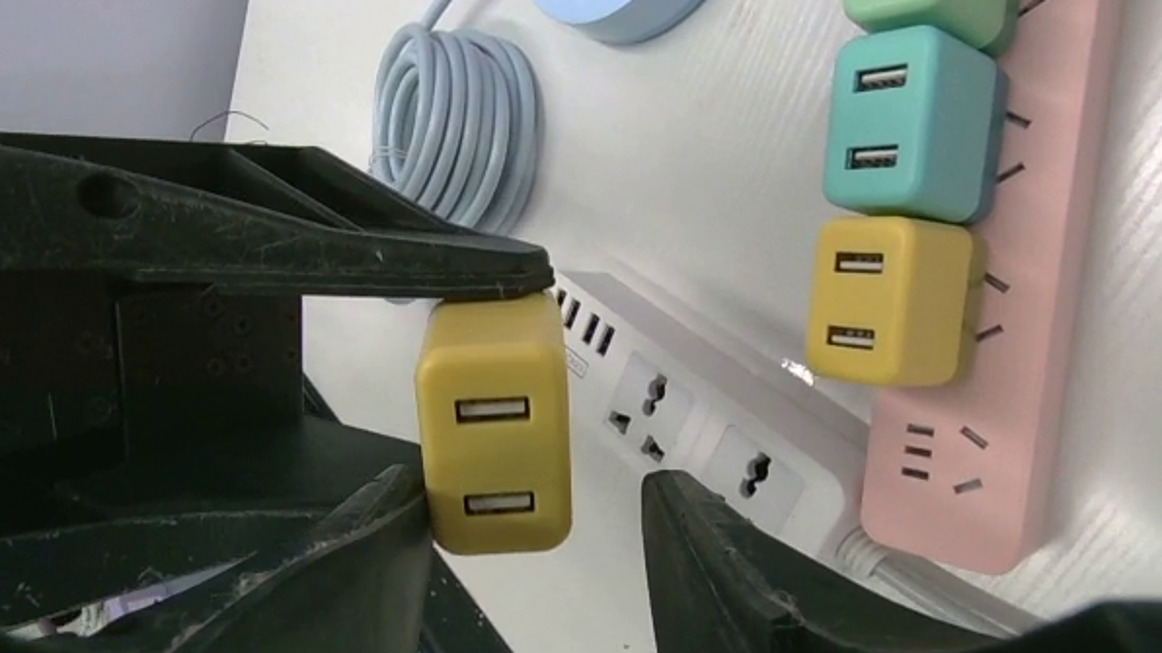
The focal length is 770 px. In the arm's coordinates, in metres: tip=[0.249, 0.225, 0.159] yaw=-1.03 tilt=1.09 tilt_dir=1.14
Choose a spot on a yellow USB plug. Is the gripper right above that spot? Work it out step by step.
Yellow USB plug: at (492, 379)
Spot straight below the gripper: (537, 473)
Error right in the picture ~ 0.012 m (measured in the arm's xy plane; from this camera angle, the point appears left of the landing spot)
Error up in the picture ~ 0.021 m
Picture right, in the arm's axes = (cos(yaw), sin(yaw)) = (cos(-1.03), sin(-1.03)) = (0.515, -0.857)
Picture up, in the arm's axes = (-sin(yaw), cos(yaw)) = (0.857, 0.515)
Move = error right * picture right + error up * picture up = 0.012 * (0.515, -0.857) + 0.021 * (0.857, 0.515) = (0.024, 0.001) m
New position = tip + move = (0.249, 0.225) + (0.024, 0.001) = (0.273, 0.226) m
Distance to move = sqrt(0.024**2 + 0.001**2) = 0.024 m
Lined up (within 0.02 m)? 0.024 >= 0.02, so no
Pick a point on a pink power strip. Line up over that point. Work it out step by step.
Pink power strip: at (960, 453)
Spot straight below the gripper: (537, 473)
Error right in the picture ~ 0.035 m
Error up in the picture ~ -0.004 m
Picture right, in the arm's axes = (cos(yaw), sin(yaw)) = (cos(-1.03), sin(-1.03)) = (0.515, -0.857)
Picture up, in the arm's axes = (-sin(yaw), cos(yaw)) = (0.857, 0.515)
Move = error right * picture right + error up * picture up = 0.035 * (0.515, -0.857) + (-0.004) * (0.857, 0.515) = (0.015, -0.032) m
New position = tip + move = (0.249, 0.225) + (0.015, -0.032) = (0.264, 0.193) m
Distance to move = sqrt(0.015**2 + (-0.032)**2) = 0.035 m
Lined up already (within 0.02 m)? 0.035 >= 0.02, so no
